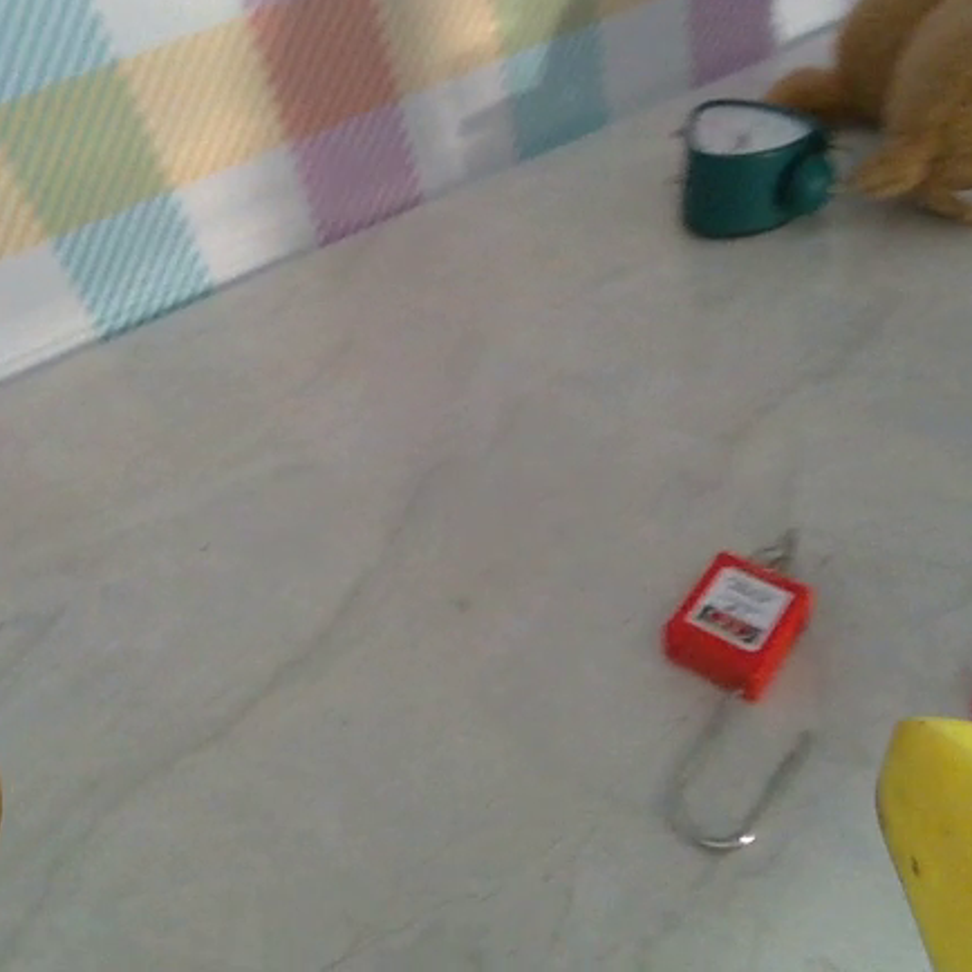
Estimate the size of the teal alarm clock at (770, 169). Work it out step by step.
Physical span ≈ 8.5 cm
Edge pixels: (686, 169), (834, 169)
Span in the image = 834 − 686 = 148 px
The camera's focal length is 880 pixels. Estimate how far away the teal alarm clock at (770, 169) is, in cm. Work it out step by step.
Depth = focal length × physical span / span in the image = 880 × 8.5 / 148 = 50.5 cm
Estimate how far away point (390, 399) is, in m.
0.502
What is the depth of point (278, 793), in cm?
33.4
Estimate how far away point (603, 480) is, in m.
0.421
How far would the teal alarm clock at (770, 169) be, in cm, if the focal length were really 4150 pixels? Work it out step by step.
Depth = focal length × physical span / span in the image = 4150 × 8.5 / 148 = 238.3 cm
